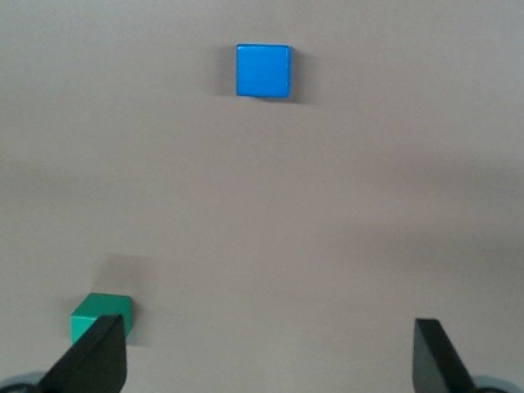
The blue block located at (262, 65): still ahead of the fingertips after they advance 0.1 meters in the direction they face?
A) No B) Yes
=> B
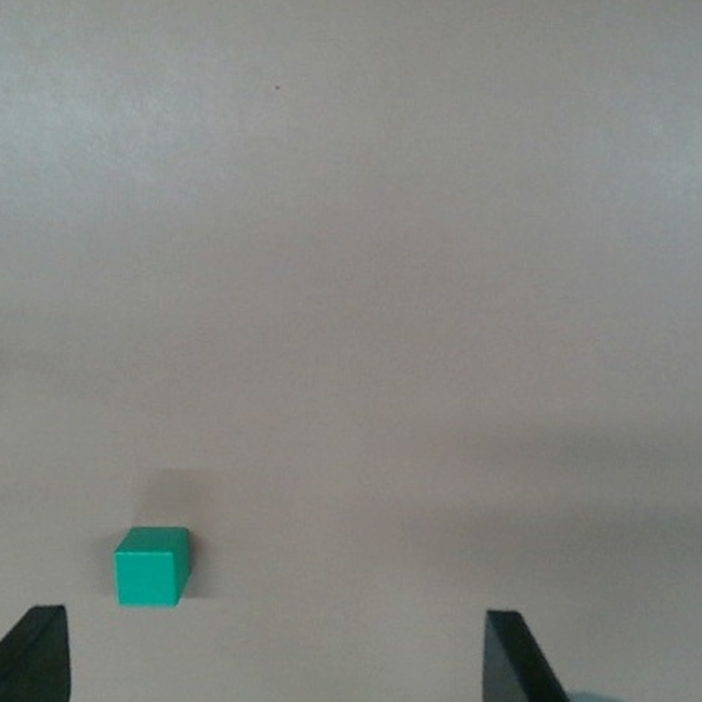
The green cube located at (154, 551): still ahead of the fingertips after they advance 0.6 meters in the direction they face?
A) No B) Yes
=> A
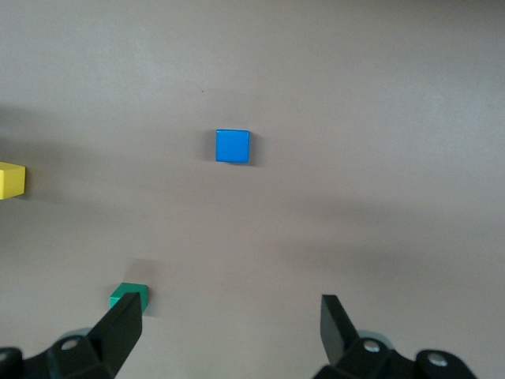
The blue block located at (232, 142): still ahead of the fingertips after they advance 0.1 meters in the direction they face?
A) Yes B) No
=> A
